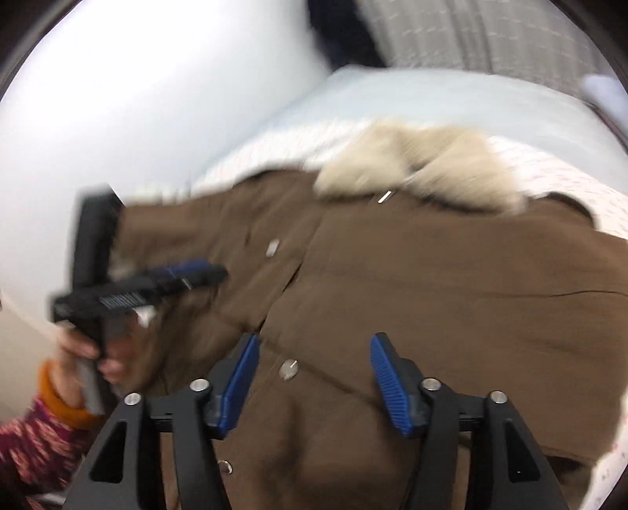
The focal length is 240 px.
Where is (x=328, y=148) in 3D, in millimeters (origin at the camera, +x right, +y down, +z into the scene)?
(25, -260, 454)

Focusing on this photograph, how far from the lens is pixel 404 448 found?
12.0 cm

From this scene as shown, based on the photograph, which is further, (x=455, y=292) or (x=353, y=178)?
(x=353, y=178)

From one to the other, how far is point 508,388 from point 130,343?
0.296 meters

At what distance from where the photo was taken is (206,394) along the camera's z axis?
72 mm

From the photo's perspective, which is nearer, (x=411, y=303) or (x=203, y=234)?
(x=411, y=303)

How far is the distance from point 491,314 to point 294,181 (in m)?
0.317

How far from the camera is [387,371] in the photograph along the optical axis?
0.306 ft

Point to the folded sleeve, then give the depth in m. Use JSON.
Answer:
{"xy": [471, 283], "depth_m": 0.173}

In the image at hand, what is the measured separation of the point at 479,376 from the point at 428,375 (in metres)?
0.039

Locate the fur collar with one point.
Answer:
(420, 165)

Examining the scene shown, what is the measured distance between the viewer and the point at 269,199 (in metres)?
0.354

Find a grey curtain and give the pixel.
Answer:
(490,35)

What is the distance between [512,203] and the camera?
171 millimetres

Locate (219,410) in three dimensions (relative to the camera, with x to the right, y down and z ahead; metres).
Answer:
(-0.033, 0.046, 0.068)

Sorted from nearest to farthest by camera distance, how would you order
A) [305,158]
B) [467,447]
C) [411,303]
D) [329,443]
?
[467,447] → [329,443] → [411,303] → [305,158]

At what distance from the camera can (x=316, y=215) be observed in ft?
0.975

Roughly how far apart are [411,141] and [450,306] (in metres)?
0.254

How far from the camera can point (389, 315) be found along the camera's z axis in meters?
0.185

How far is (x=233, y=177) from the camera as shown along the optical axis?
0.555m
